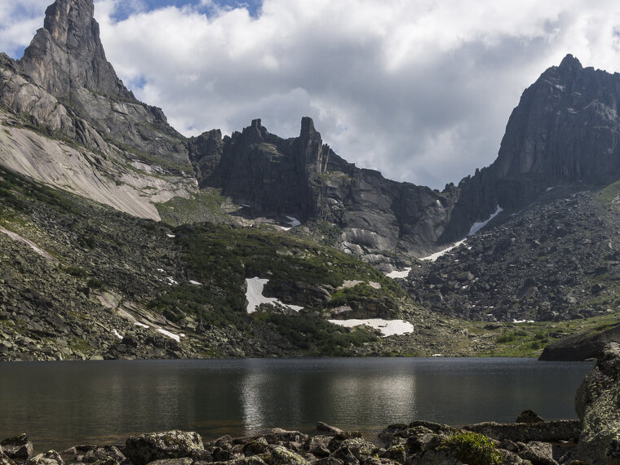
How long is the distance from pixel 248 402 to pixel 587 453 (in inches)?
1655

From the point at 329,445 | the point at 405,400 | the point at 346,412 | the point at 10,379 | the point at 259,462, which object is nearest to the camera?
the point at 259,462

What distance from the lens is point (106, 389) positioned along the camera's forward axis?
68561 millimetres

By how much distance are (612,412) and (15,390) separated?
216 ft

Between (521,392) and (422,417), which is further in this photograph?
(521,392)

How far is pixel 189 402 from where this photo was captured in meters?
57.6

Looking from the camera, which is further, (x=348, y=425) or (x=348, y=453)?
(x=348, y=425)

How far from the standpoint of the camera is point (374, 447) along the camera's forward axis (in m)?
28.1

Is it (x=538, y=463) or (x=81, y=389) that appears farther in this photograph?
(x=81, y=389)

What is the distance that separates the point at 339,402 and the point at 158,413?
2098 cm

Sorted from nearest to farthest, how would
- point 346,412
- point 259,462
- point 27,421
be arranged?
point 259,462 < point 27,421 < point 346,412

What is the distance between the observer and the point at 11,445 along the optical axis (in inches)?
1080

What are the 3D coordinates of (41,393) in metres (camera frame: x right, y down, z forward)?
(-31.52, 19.24, 61.88)

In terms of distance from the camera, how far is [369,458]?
24299 mm

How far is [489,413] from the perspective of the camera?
49582 millimetres

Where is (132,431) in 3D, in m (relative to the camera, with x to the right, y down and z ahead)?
(-13.48, 15.34, 39.60)

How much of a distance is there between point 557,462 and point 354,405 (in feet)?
113

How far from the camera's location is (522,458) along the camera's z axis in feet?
83.3

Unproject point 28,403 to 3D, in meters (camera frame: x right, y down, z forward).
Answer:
(-28.46, 17.61, 53.44)

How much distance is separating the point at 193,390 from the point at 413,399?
29755mm

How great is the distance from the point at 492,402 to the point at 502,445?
102ft

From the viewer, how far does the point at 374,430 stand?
41.7 meters

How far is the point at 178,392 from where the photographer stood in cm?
6686
